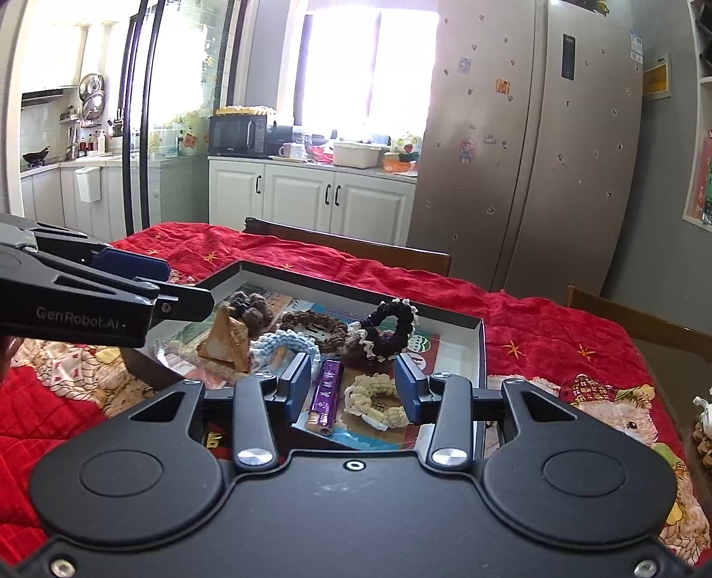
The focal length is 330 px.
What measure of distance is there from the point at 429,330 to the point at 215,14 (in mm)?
2556

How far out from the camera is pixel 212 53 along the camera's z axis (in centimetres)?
176.3

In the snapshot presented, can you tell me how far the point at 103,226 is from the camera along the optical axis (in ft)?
7.437

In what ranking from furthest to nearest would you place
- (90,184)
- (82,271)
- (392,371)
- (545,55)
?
(90,184) > (545,55) > (392,371) > (82,271)

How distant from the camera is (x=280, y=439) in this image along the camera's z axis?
0.203 m

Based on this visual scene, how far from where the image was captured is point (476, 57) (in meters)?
0.995

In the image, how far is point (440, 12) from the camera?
954 mm

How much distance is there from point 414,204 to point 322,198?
659 millimetres

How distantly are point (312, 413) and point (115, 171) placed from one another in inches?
107.40

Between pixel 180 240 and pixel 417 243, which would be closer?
pixel 180 240

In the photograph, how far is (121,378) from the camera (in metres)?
0.249

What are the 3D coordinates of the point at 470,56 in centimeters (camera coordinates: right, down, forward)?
(44.5, -85.8, 100.1)

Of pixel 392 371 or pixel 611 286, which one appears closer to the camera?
pixel 392 371

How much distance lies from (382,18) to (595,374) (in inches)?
92.25

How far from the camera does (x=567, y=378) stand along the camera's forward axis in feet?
1.026

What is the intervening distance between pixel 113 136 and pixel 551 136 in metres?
3.855

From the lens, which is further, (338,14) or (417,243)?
(338,14)

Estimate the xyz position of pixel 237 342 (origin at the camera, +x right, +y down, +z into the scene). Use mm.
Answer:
(-105, 56, 284)

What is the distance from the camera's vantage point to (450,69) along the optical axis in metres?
1.047

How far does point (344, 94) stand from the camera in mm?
1994

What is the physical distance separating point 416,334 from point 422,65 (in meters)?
2.028

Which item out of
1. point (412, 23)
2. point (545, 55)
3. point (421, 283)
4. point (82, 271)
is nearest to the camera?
point (82, 271)

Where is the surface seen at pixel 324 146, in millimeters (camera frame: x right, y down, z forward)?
(-182, -830, 1945)
